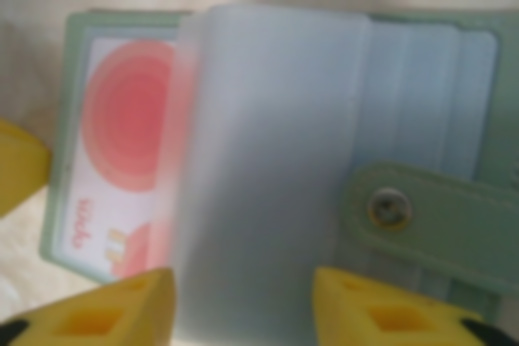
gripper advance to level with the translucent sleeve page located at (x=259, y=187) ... 1.1 cm.
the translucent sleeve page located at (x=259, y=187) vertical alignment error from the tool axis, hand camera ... 2.5 cm up.
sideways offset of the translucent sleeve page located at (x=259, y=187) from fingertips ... 0.4 cm to the right.
